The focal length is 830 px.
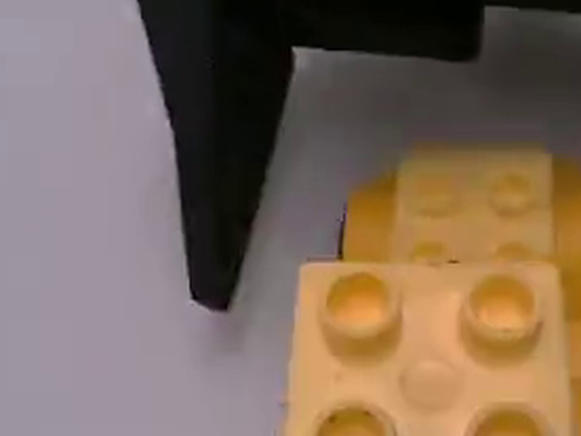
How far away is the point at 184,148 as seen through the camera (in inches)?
6.89

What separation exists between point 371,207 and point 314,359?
82 millimetres

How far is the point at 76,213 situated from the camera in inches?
9.21

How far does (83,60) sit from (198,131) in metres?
0.11

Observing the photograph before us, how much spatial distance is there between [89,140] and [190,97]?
0.278ft

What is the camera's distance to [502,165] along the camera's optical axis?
0.16 m

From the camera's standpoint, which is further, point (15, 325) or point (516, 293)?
point (15, 325)

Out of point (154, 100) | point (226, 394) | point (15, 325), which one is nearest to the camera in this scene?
point (226, 394)

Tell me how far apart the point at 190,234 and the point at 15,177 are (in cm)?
8.8

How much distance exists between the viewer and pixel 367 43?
0.676ft

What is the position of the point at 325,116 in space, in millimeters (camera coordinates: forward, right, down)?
(234, 10, -29)

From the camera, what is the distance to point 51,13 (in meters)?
0.28

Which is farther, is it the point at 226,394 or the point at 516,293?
the point at 226,394

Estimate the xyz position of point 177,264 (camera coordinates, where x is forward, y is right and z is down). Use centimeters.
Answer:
(21.7, -2.8, 1.2)

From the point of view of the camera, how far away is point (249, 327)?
20.3 centimetres

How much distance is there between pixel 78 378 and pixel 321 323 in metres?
0.12

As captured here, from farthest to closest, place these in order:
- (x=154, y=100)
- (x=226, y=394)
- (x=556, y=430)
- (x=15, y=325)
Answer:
1. (x=154, y=100)
2. (x=15, y=325)
3. (x=226, y=394)
4. (x=556, y=430)

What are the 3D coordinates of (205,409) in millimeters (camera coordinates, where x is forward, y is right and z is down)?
(193, -19, 43)

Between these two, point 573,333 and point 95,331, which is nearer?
point 573,333

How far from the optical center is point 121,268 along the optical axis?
221mm

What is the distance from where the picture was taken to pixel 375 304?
3.89 inches

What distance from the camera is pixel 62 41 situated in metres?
0.28

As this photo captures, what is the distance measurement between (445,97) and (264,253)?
0.07 meters
